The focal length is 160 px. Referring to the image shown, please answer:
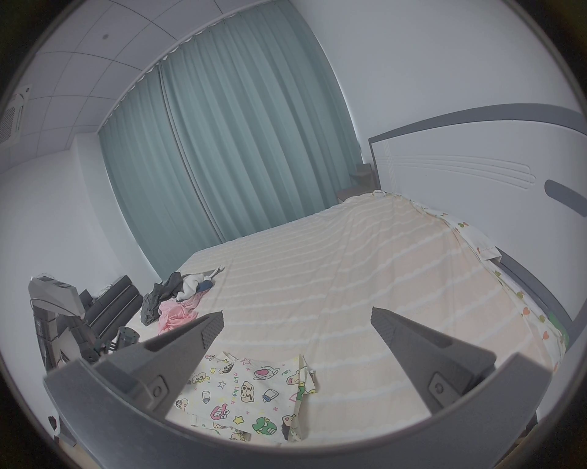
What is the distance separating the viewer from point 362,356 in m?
0.280

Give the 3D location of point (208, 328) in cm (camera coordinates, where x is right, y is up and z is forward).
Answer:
(-4.7, -5.1, 7.3)

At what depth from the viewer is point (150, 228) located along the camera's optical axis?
1766 mm

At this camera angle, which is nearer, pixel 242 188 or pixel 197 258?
pixel 197 258

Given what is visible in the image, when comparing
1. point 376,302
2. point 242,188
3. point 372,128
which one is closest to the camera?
point 376,302

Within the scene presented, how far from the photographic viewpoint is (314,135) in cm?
135.6

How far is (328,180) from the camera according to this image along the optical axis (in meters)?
1.546

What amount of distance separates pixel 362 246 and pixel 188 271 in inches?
50.85

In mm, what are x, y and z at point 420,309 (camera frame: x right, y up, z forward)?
(293, -173, 281)

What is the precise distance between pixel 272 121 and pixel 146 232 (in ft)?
7.379

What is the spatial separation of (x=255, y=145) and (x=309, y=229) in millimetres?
994

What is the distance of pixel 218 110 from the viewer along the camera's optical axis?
1.233m

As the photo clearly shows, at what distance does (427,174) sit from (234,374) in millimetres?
1030

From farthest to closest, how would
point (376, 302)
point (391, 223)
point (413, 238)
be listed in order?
point (391, 223) > point (413, 238) > point (376, 302)

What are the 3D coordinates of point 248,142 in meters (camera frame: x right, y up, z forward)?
(-0.436, 0.888, 1.364)

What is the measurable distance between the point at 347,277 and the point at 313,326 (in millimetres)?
203

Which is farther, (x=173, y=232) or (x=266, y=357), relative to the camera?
(x=173, y=232)

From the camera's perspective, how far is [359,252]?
576 millimetres

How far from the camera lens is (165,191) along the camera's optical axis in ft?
5.133

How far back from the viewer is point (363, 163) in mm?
1402

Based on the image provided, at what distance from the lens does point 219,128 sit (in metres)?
1.311

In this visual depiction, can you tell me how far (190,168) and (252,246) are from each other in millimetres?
1203

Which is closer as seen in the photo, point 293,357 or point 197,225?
point 293,357
